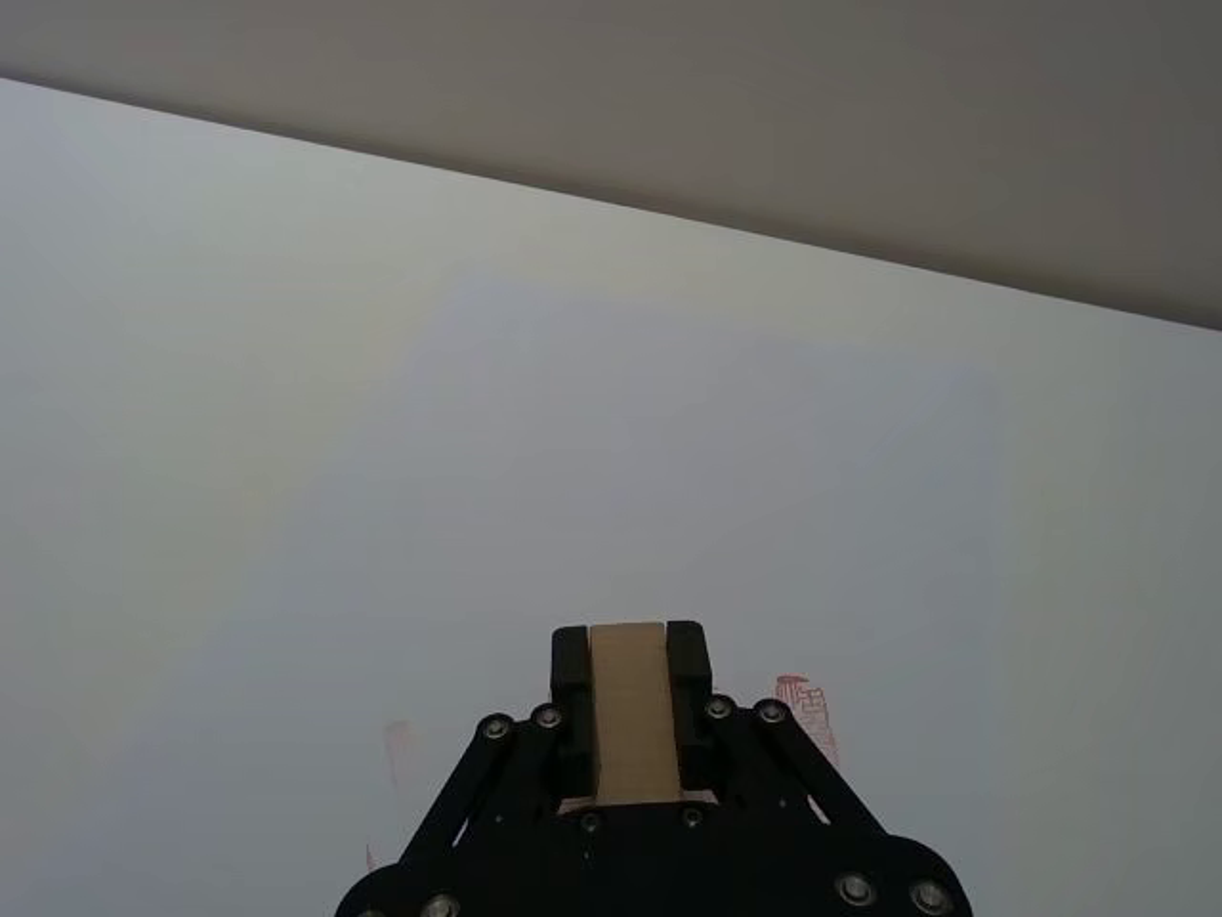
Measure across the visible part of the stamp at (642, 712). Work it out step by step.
Actual size ≈ 1.5 cm
Edges: (594, 715), (672, 711)
Apparent size = sqrt((672 - 594)^2 + (715 - 711)^2) = 78 px
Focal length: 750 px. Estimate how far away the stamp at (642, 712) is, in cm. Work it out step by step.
Depth = focal length * actual size / apparent size = 750 * 1.5 / 78 = 14.4 cm
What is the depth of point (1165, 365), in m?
0.230
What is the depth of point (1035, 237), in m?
0.283
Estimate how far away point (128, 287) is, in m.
0.273
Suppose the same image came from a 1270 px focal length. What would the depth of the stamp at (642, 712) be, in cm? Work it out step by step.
Depth = focal length * actual size / apparent size = 1270 * 1.5 / 78 = 24.4 cm
